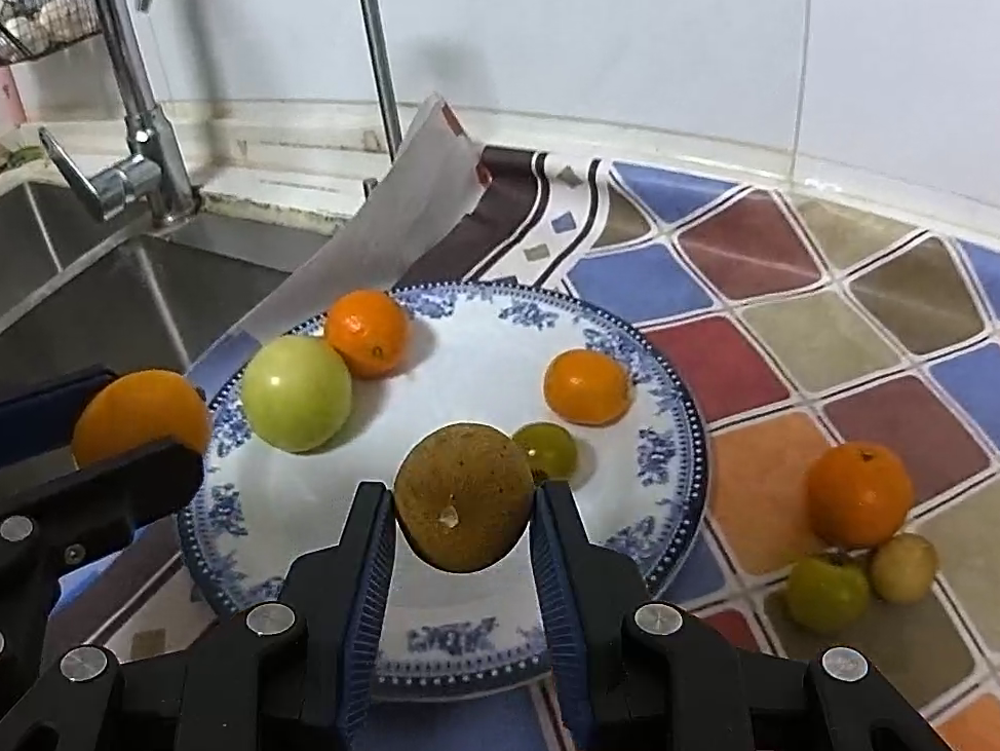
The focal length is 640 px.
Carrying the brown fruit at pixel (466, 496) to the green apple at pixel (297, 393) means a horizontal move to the left in the frame.
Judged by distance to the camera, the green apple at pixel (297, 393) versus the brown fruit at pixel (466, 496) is farther.
